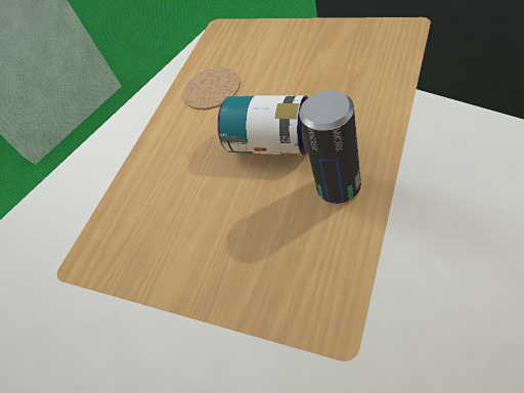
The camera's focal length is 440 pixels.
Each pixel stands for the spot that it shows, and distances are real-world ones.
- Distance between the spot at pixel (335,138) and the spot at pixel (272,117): 12.4 centimetres
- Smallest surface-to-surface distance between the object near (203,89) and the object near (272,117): 6.4 centimetres
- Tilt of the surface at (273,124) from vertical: 49°
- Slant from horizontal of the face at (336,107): 0°
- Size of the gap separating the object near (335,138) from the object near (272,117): 2.8 centimetres
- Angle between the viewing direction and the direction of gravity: 38°
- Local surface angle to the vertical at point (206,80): 90°
